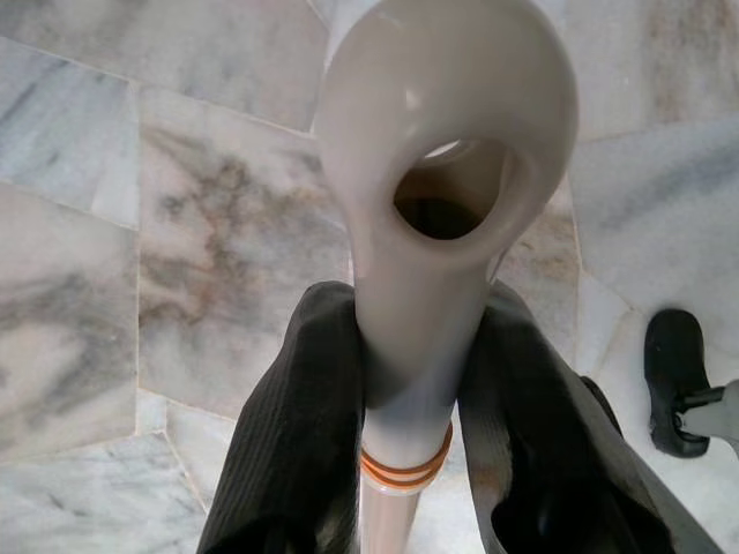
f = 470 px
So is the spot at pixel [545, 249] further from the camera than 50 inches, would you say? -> no
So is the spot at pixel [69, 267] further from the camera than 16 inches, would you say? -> yes
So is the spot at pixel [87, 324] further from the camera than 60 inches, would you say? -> no
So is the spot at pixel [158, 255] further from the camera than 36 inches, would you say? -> no
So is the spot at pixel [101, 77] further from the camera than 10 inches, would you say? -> yes
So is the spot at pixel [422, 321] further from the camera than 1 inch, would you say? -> yes
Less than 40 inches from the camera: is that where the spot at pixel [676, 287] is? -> yes
